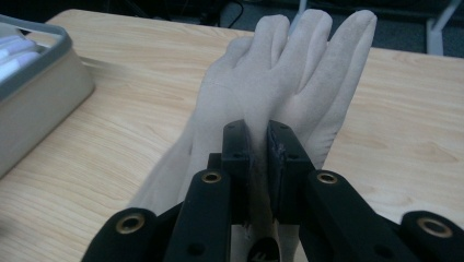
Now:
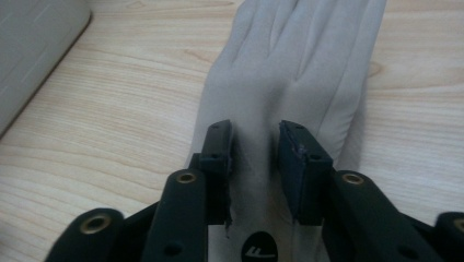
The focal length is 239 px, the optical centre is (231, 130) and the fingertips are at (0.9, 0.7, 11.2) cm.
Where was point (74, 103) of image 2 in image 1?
[71, 148]
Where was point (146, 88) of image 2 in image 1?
[117, 146]
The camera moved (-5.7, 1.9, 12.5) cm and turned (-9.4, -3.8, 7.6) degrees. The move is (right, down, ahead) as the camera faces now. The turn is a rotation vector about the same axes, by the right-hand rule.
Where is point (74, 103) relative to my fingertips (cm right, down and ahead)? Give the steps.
In image 1: (71, 148)
Lens distortion: small
With the camera's turn undone = (71, 148) rotated by (9.4, 3.8, -7.6) degrees = (95, 128)
Parallax in y = 128 - 103 = 25 px
Pixels from centre = 128 - 130 = -2 px
Depth = (focal length * move down - pixels from centre * move ahead) / parallax = (239 * 1.9 - (-2) * 12.5) / 25 = (454.1 - (-25)) / 25 = 479.1 / 25 = 19.2 cm
Right of the camera = (x - centre x) * depth / focal length = (74 - 231) * 19.2 / 239 = -12.6 cm
Down from the camera = (y - centre y) * depth / focal length = (103 - 130) * 19.2 / 239 = -2.2 cm
Offset = (right, down, depth) - fingertips = (-12.6, -2.2, 19.2) - (0.9, 0.7, 11.2) = (-13.5, -2.9, 8.0) cm
Would the fingertips close on that exact spot? no
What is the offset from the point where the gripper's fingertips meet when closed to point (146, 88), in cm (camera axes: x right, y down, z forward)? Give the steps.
In image 1: (117, 146)
Lens distortion: small
With the camera's turn undone = (117, 146) rotated by (9.4, 3.8, -7.6) degrees = (137, 120)
Parallax in y = 120 - 88 = 32 px
Pixels from centre = 120 - 130 = -10 px
Depth = (focal length * move down - pixels from centre * move ahead) / parallax = (239 * 1.9 - (-10) * 12.5) / 32 = (454.1 - (-125)) / 32 = 579.1 / 32 = 18.1 cm
Right of the camera = (x - centre x) * depth / focal length = (146 - 231) * 18.1 / 239 = -6.4 cm
Down from the camera = (y - centre y) * depth / focal length = (88 - 130) * 18.1 / 239 = -3.2 cm
Offset = (right, down, depth) - fingertips = (-6.4, -3.2, 18.1) - (0.9, 0.7, 11.2) = (-7.3, -3.9, 6.9) cm
Would the fingertips close on that exact spot? no
